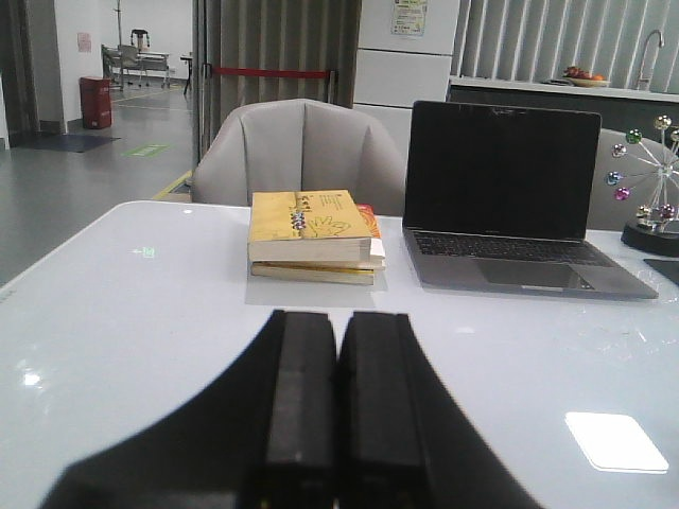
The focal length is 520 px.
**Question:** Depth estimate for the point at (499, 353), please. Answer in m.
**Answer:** 0.516 m

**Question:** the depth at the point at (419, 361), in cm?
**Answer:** 9.7 cm

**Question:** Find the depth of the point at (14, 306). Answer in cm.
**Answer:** 53.8 cm

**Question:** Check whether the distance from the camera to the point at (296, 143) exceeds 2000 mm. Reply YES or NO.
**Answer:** NO

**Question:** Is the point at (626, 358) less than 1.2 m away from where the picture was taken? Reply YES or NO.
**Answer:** YES

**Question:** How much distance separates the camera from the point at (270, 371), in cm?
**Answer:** 9.1 cm

